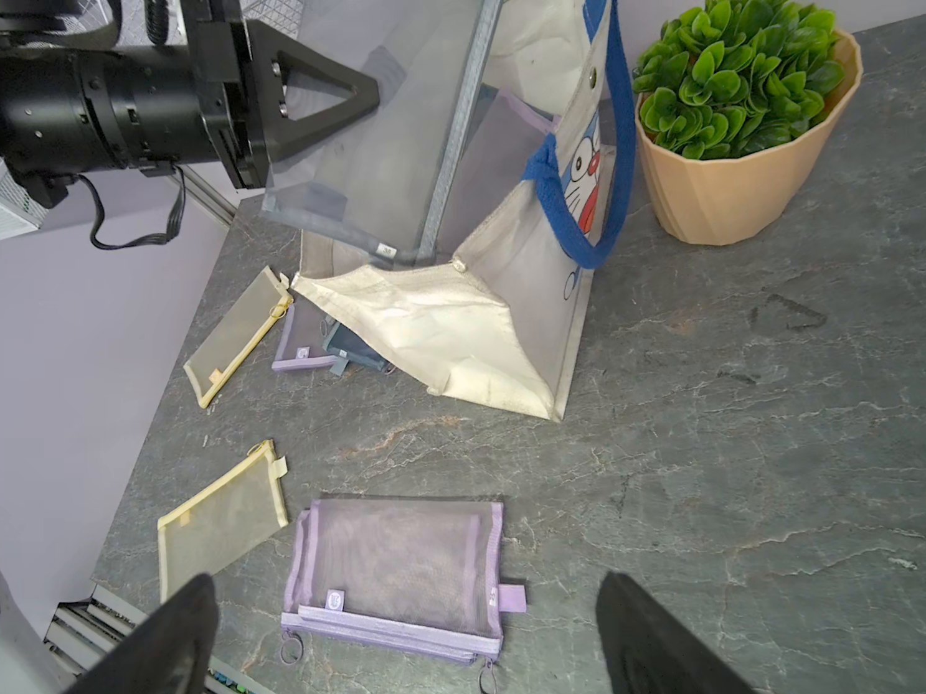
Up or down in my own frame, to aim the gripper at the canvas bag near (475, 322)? down
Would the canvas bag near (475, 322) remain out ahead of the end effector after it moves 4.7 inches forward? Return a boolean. true
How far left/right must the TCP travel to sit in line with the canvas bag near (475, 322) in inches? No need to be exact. 2 inches to the right
